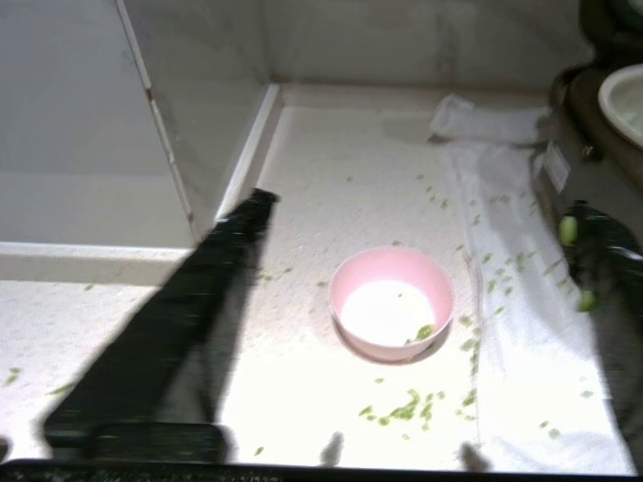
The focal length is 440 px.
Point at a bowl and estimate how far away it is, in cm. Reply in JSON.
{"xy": [389, 292], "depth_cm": 47.7}
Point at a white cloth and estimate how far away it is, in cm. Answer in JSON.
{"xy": [547, 429], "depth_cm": 36.8}
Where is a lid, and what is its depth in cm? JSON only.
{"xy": [639, 31], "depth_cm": 48.7}
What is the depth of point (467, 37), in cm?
70.9
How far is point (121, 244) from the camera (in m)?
0.44
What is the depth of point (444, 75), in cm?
75.7
